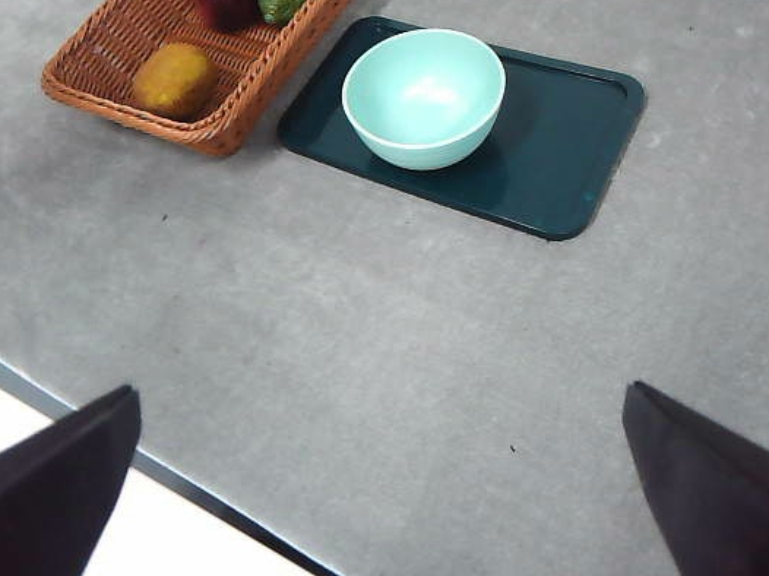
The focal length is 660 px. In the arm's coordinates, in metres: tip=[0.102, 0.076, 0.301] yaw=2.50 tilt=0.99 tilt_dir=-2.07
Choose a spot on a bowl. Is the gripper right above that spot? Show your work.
Bowl: pixel (424, 98)
Spot straight below the gripper: below the picture
Gap right in the picture ≈ -0.019 m
Gap up in the picture ≈ 0.354 m
Picture right, in the arm's axes = (cos(yaw), sin(yaw)) = (cos(2.50), sin(2.50)) = (-0.801, 0.598)
Picture up, in the arm's axes = (-sin(yaw), cos(yaw)) = (-0.598, -0.801)
Move = gap right × picture right + gap up × picture up = -0.019 × (-0.801, 0.598) + 0.354 × (-0.598, -0.801) = (-0.196, -0.295) m
Goal = tip + move = (0.102, 0.076) + (-0.196, -0.295) = (-0.094, -0.219) m
Length of the move = √((-0.196)² + (-0.295)²) = 0.354 m
Lined up (within 0.02 m)? 0.354 ≥ 0.02, so no
